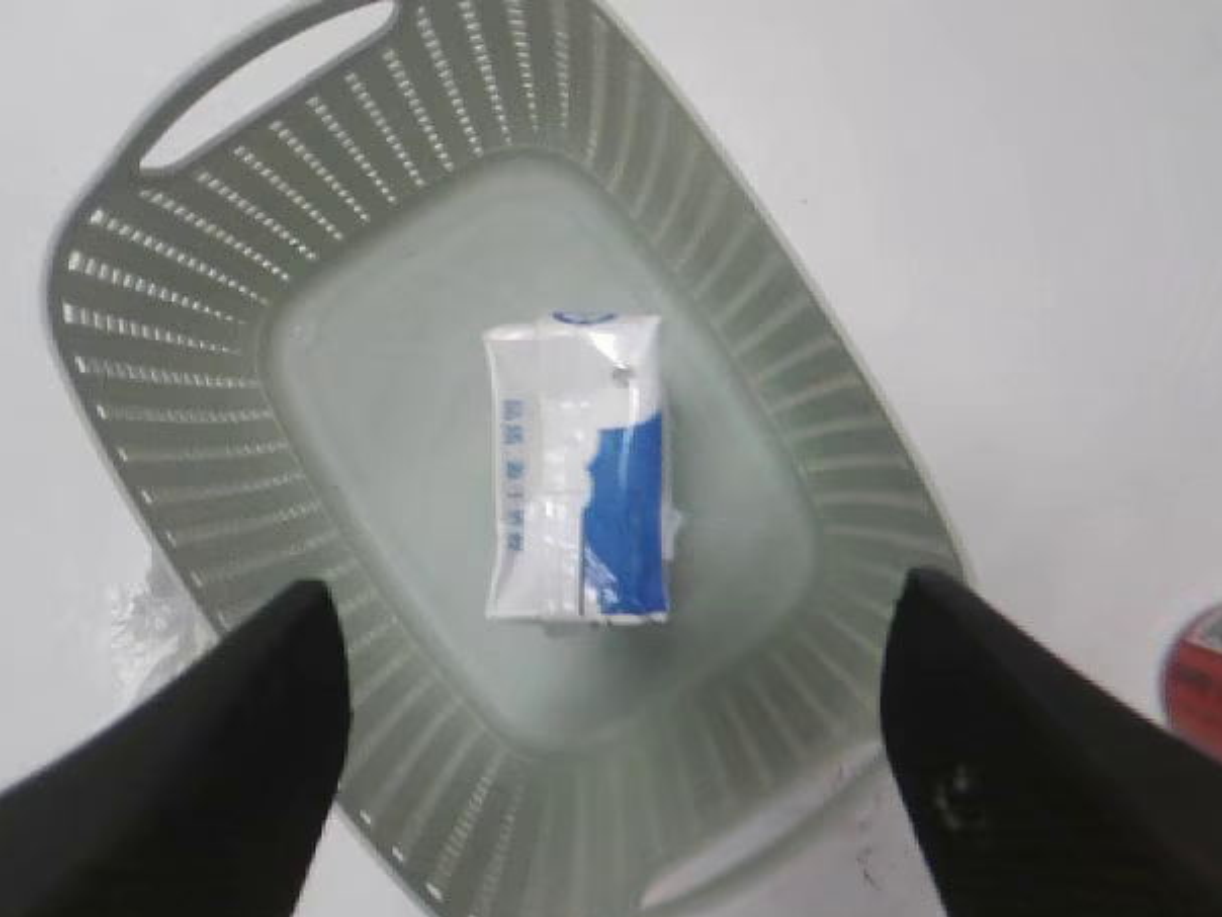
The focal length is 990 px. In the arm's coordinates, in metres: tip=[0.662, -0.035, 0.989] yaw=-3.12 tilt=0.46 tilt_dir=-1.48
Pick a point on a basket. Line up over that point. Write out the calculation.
Basket: at (272, 304)
Spot straight below the gripper: (633, 546)
Gap right in the image ≈ -0.115 m
Gap up in the image ≈ 0.079 m
Image right, in the arm's axes = (cos(yaw), sin(yaw)) = (cos(-3.12), sin(-3.12)) = (-1.000, -0.022)
Image up, in the arm's axes = (-sin(yaw), cos(yaw)) = (0.022, -1.000)
Move = gap right * image right + gap up * image up = -0.115 * (-1.000, -0.022) + 0.079 * (0.022, -1.000) = (0.117, -0.076) m
Goal = tip + move = (0.662, -0.035) + (0.117, -0.076) = (0.779, -0.111) m
Distance to move = sqrt(0.117^2 + (-0.076)^2) = 0.140 m
Already lined up (within 0.02 m)? 0.140 >= 0.02, so no
